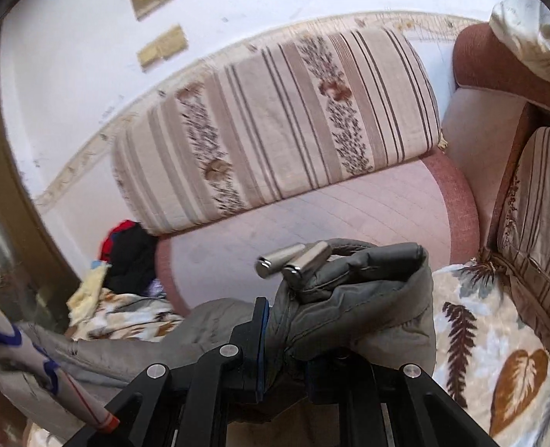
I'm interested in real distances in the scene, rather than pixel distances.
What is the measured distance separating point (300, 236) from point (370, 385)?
1.321ft

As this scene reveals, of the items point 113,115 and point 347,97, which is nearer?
point 347,97

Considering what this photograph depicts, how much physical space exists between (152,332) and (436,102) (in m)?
0.891

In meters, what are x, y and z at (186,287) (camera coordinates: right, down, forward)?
(-0.214, 0.151, 0.534)

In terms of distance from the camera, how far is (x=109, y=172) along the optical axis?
738 millimetres

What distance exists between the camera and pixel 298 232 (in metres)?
0.461

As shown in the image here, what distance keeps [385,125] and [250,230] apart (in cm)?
35.5

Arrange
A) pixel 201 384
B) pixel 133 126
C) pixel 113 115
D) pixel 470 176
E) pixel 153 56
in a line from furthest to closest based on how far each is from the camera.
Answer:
pixel 113 115 > pixel 153 56 > pixel 133 126 > pixel 470 176 > pixel 201 384

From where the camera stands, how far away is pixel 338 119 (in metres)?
0.419

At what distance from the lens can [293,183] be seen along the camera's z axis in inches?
18.71

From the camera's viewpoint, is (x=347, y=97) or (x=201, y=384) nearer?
(x=201, y=384)

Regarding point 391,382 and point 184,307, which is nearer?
point 391,382

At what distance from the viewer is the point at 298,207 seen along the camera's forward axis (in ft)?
1.574

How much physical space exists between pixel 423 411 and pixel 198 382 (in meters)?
0.068

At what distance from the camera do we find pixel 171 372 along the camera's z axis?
0.064 m

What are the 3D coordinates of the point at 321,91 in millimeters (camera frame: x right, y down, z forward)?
(88, -258, 405)

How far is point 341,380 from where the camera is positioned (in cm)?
6.5

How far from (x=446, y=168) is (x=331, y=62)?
0.330m

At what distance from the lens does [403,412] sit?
0.155 ft

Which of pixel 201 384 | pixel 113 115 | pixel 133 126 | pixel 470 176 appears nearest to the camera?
pixel 201 384

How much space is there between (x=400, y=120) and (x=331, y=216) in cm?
25.0

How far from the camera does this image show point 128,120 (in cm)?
63.7

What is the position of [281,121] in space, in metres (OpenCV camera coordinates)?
(0.013, -0.200, 0.434)
